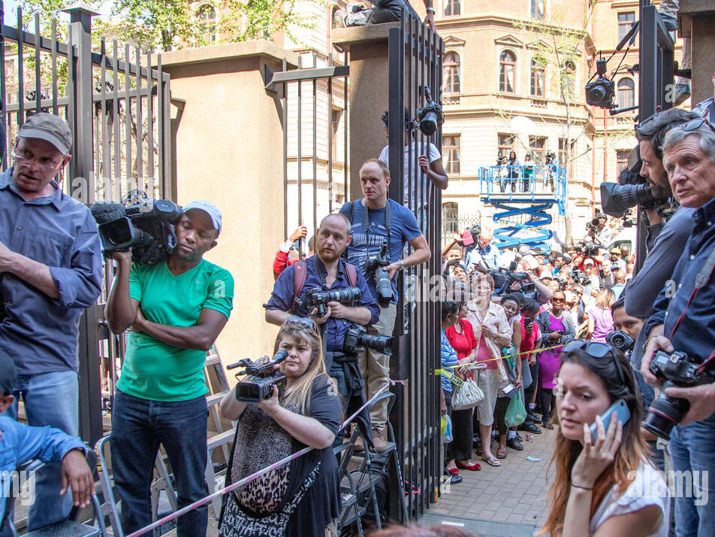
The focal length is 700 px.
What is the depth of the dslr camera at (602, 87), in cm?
516.8
